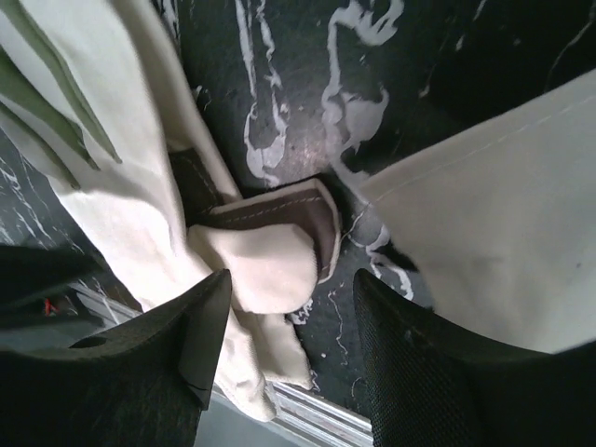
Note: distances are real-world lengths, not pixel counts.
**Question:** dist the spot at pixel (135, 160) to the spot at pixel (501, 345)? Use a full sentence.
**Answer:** The 3D distance between the spot at pixel (135, 160) and the spot at pixel (501, 345) comes to 149 millimetres.

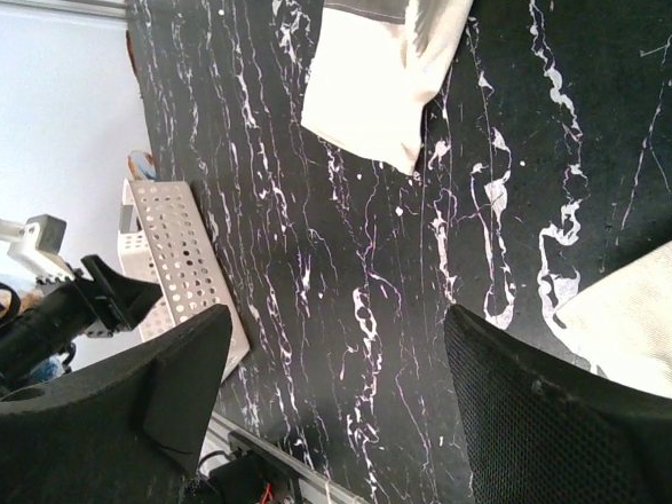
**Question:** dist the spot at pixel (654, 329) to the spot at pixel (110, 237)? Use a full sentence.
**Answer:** The 3D distance between the spot at pixel (654, 329) and the spot at pixel (110, 237) comes to 834 millimetres.

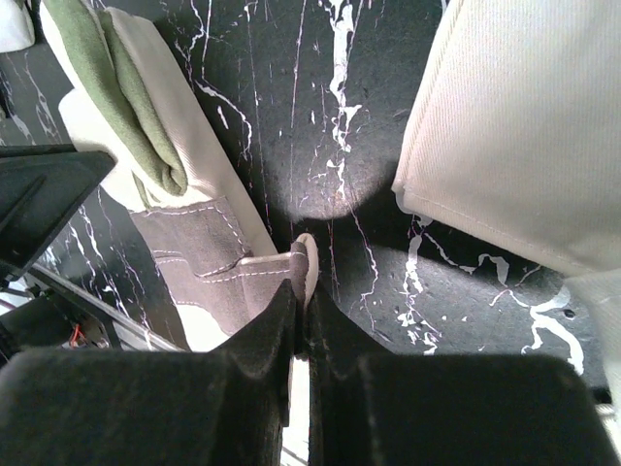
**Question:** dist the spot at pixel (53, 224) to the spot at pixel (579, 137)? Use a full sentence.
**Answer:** The 3D distance between the spot at pixel (53, 224) and the spot at pixel (579, 137) comes to 254 millimetres.

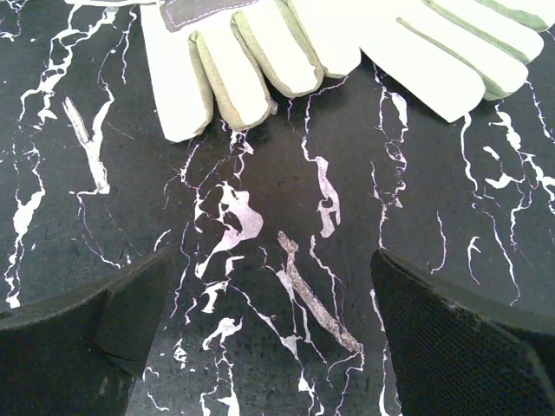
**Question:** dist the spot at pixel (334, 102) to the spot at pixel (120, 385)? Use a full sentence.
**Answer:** The 3D distance between the spot at pixel (334, 102) and the spot at pixel (120, 385) comes to 198 millimetres.

